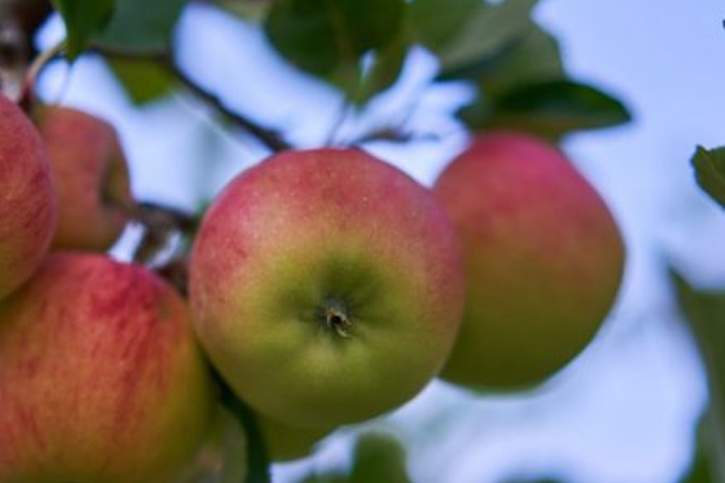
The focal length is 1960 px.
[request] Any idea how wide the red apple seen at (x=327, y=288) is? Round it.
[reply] approximately 3 inches
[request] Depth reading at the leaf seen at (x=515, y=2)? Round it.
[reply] approximately 24 inches
